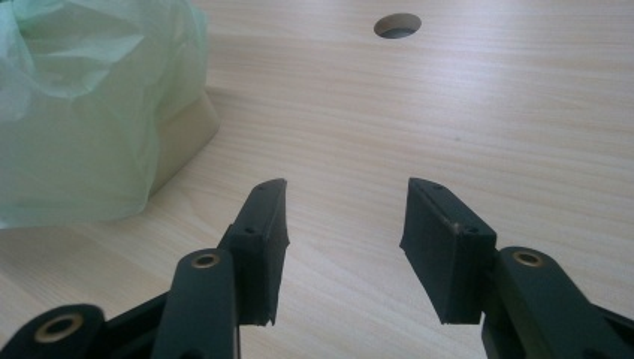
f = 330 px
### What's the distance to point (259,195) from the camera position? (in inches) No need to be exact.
~4 in

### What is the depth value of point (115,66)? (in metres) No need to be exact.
~0.19 m

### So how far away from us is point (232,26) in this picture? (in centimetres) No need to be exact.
~43 cm

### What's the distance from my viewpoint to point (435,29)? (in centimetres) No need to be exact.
~33 cm

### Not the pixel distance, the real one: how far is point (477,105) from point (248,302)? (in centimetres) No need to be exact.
~25 cm

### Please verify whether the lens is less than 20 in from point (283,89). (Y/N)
Y

